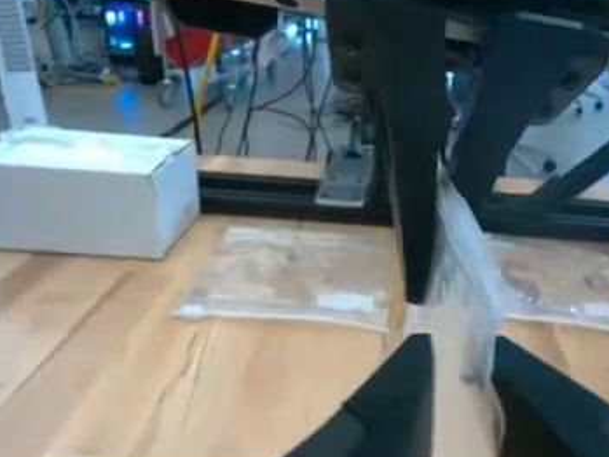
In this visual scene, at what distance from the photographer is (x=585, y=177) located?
527mm

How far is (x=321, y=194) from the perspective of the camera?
598 mm

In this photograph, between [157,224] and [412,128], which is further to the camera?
[157,224]

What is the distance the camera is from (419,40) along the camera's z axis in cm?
14.1

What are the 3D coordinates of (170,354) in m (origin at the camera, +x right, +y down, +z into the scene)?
(-0.088, 0.086, 0.398)

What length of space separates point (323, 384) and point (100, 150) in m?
0.298

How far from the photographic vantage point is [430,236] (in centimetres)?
14.6

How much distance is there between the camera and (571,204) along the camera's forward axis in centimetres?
56.6

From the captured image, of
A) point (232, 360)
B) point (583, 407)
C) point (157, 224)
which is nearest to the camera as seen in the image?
point (583, 407)

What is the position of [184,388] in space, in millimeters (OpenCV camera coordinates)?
(-74, 100, 367)

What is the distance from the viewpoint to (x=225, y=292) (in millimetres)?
468

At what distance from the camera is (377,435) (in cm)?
6.4

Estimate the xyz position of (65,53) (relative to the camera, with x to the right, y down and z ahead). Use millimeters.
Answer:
(-1532, -1141, 4111)

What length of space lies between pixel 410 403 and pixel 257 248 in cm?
46.7

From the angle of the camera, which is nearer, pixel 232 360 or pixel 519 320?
pixel 232 360

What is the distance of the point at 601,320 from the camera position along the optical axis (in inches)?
16.44

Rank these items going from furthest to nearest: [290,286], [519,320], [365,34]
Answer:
[290,286] → [519,320] → [365,34]

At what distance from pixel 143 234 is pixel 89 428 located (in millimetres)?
202

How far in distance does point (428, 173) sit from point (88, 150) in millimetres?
441

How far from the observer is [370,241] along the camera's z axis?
1.791ft

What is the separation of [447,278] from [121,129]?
3.286m

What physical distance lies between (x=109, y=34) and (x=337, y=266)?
3994mm

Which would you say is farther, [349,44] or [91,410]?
[91,410]
